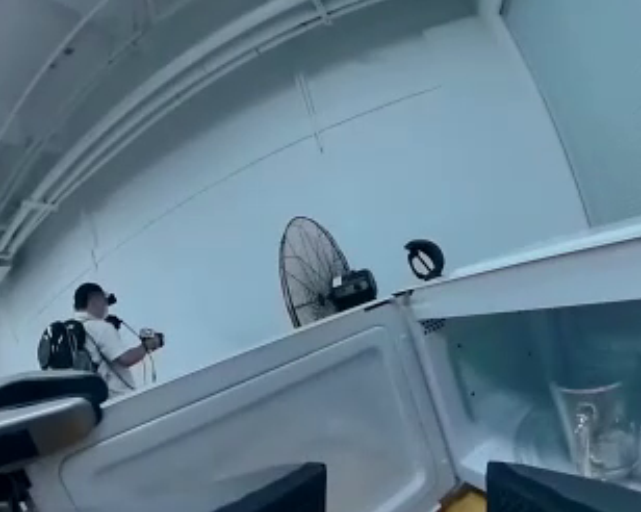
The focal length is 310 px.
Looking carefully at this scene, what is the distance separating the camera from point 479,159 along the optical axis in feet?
5.418

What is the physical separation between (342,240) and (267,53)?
1602mm

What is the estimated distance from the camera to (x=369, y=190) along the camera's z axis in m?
1.952

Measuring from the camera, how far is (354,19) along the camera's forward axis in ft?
6.882

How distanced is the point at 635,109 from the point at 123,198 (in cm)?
346.0

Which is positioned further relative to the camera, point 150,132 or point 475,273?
point 150,132

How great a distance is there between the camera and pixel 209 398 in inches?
8.83

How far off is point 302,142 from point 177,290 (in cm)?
146.1

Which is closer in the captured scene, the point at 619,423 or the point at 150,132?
the point at 619,423

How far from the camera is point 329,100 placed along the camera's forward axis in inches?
83.19

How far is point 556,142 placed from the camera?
4.584 ft

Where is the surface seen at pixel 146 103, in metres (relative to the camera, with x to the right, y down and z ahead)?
(-1.231, -1.067, 2.099)

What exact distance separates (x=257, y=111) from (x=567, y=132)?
2018mm

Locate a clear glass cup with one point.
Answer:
(596,427)

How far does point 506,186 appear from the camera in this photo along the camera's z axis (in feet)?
5.111

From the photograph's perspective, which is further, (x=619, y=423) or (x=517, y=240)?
(x=517, y=240)

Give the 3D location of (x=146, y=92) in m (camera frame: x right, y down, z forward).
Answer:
(-1.184, -1.093, 1.999)

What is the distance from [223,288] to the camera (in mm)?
2331
